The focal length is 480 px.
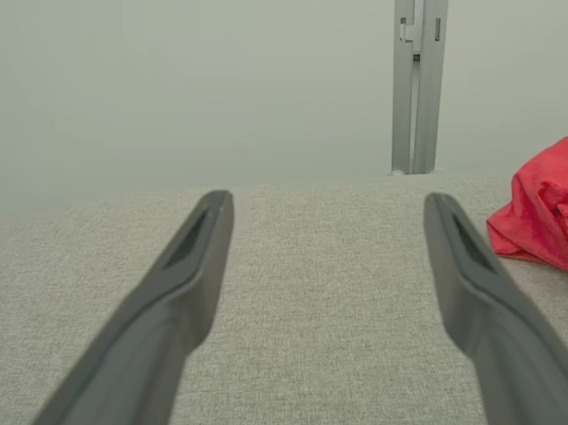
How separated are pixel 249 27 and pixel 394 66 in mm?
241

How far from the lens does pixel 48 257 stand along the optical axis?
0.426 m

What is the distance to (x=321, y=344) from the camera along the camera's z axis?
0.297m

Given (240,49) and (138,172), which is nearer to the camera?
(240,49)

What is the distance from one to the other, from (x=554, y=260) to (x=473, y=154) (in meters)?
0.530

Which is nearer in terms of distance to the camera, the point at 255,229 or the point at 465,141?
the point at 255,229

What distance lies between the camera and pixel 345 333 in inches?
11.95

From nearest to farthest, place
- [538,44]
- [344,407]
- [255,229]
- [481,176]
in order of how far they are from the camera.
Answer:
1. [344,407]
2. [255,229]
3. [481,176]
4. [538,44]

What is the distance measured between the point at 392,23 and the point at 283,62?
0.185m

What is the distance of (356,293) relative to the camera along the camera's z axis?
1.099ft

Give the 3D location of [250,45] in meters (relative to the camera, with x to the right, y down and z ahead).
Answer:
(-0.052, -0.270, 0.749)

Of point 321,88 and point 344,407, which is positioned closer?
point 344,407

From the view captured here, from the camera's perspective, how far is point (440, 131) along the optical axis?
798 millimetres

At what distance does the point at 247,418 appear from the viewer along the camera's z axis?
26.0 cm

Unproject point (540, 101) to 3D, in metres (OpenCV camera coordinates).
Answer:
(0.434, -0.188, 0.764)

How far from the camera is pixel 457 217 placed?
0.095 metres

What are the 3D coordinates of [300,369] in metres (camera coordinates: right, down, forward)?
(0.010, 0.091, 0.284)

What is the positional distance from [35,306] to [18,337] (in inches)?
1.29

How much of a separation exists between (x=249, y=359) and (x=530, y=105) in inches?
27.59

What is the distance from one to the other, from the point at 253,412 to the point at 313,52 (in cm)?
61.5

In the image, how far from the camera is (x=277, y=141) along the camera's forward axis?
2.708 ft

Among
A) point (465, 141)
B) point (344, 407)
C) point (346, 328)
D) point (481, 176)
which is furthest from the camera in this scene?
point (465, 141)

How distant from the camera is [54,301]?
36.6cm
